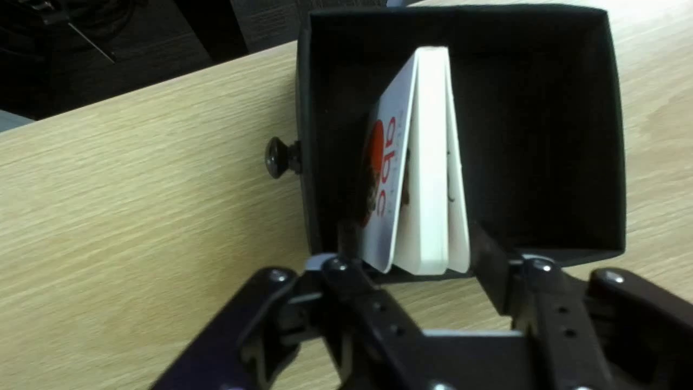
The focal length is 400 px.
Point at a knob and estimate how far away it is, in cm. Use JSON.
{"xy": [282, 156], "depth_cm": 22.4}
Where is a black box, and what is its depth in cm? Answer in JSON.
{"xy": [537, 99], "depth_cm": 26.8}
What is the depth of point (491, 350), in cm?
9.1
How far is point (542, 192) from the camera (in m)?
0.27
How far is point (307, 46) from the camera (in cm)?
19.8
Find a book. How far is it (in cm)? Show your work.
Pixel: (412, 234)
Endpoints: (413, 53), (413, 273)
Span in pixels = 273 - 53 = 220 px
Physical span: about 8.8 cm
Distance = focal length * physical span / span in pixels = 400 * 8.8 / 220 = 16.0 cm
